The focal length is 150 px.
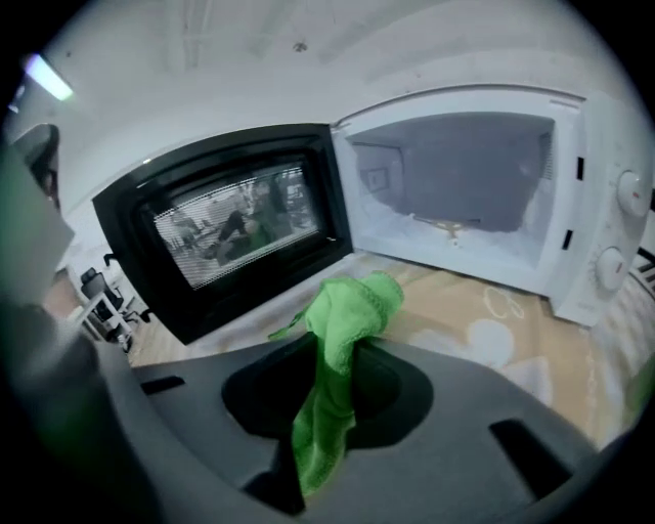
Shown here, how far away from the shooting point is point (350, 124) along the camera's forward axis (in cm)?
18.8

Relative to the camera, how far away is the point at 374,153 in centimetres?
28.9

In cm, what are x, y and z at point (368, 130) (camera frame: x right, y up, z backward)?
(5.7, 18.3, -18.0)

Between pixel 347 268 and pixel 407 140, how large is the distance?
356 millimetres

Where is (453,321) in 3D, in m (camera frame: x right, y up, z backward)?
(0.144, -0.075, -0.140)

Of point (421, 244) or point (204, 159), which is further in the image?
point (421, 244)

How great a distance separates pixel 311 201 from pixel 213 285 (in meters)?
0.193

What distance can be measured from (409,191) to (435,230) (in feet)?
0.550

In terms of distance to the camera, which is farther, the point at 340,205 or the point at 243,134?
the point at 340,205

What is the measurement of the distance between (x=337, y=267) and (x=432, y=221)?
244 millimetres

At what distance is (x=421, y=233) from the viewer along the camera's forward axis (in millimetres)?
264

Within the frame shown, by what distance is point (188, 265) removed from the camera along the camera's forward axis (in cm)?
15.8

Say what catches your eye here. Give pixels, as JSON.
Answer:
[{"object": "green cloth", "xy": [348, 308]}]

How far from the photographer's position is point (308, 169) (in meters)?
0.215

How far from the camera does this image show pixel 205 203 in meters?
0.151

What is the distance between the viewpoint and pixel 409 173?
1.155 ft

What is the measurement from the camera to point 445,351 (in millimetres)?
116

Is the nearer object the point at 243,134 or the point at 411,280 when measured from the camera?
the point at 243,134
